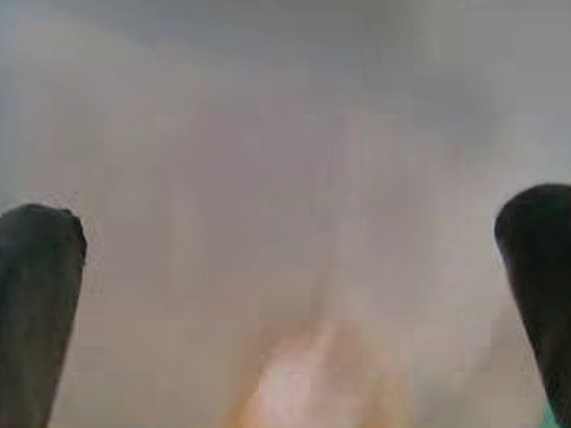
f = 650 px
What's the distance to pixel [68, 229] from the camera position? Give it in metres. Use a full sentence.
The depth of pixel [68, 229] is 0.092 m.
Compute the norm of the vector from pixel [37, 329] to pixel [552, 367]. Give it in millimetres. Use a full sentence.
The straight-line distance between pixel [37, 329] and pixel [552, 367] is 64 mm.
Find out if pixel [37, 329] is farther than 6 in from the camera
No
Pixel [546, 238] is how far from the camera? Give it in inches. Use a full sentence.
The camera is separated from pixel [546, 238] by 3.5 in.
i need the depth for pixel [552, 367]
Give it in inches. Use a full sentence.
The distance from the camera to pixel [552, 367] is 3.4 in.
